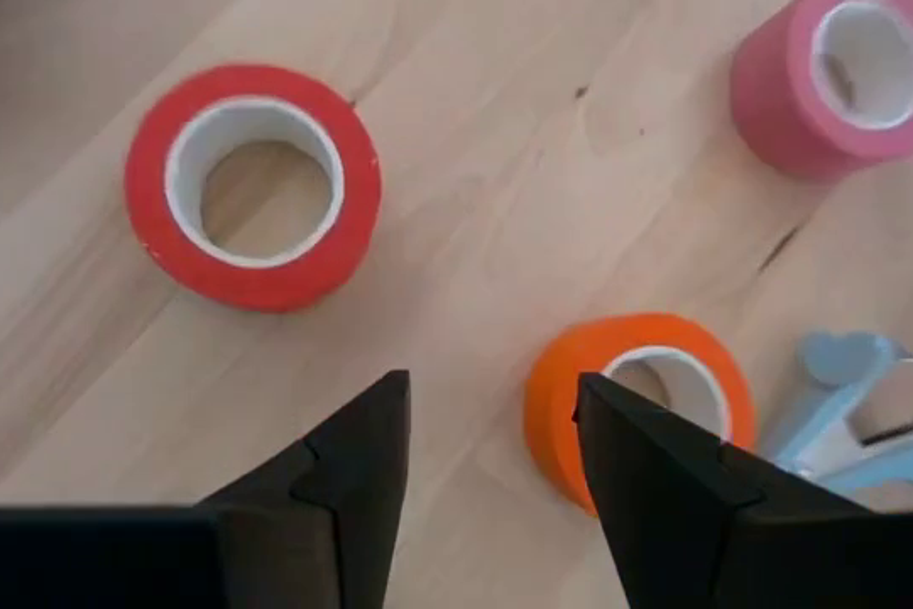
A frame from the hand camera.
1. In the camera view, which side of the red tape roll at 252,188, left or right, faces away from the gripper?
Left
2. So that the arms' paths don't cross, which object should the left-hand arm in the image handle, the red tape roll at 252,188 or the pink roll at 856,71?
The red tape roll
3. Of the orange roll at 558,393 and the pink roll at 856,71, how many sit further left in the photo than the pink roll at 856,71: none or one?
One
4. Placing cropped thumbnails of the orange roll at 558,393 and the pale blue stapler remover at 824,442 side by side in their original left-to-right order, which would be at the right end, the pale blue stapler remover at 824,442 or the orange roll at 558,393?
The pale blue stapler remover
